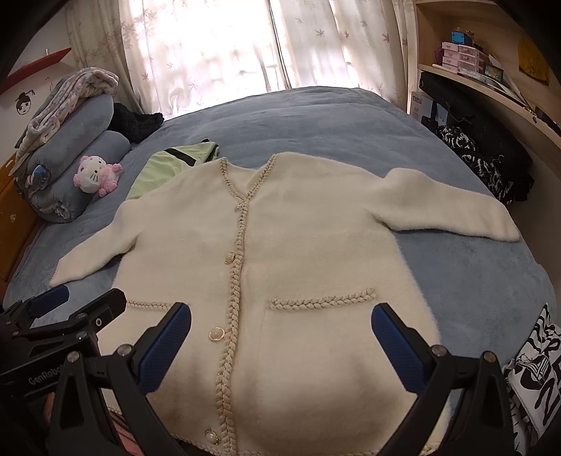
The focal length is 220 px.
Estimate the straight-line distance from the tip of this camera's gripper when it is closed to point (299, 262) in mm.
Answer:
183

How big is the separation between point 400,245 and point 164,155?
0.729m

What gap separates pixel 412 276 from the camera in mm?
266

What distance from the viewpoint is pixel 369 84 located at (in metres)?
0.998

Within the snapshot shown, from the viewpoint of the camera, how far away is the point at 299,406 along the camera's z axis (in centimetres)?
17.7

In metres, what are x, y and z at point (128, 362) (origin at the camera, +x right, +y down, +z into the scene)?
(-0.056, 0.044, 0.055)

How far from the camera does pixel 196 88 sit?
3.472ft

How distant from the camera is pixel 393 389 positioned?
6.62 inches

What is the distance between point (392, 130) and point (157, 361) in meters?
0.799

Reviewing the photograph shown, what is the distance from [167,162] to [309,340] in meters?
0.644

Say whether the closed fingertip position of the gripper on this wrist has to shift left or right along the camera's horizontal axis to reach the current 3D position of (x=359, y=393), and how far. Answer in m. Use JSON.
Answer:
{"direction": "right", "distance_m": 0.081}

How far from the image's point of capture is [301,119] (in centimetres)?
70.4

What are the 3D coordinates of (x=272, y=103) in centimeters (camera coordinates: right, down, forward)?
(-4.5, -67.9, 90.4)

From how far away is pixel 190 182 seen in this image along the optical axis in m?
0.485

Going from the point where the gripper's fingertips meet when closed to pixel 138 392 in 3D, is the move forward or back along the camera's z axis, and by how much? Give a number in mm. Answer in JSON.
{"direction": "back", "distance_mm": 87}

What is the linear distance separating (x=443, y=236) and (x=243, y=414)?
398mm

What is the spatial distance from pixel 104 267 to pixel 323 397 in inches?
20.36

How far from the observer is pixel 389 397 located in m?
0.163

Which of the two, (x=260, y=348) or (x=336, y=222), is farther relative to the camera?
(x=336, y=222)

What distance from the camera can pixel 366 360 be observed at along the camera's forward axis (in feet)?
0.659

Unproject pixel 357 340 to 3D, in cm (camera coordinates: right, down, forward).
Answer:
(8.7, 11.4, 22.1)

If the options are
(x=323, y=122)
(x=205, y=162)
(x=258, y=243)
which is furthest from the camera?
(x=323, y=122)

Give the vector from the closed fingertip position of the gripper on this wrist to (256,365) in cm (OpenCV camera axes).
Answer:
(-2.9, 10.3, 8.6)

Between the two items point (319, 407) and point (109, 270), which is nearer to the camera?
point (319, 407)

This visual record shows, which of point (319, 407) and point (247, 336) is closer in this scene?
point (319, 407)

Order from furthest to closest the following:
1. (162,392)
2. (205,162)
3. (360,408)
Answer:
(205,162), (162,392), (360,408)

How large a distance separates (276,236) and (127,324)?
29.1 cm
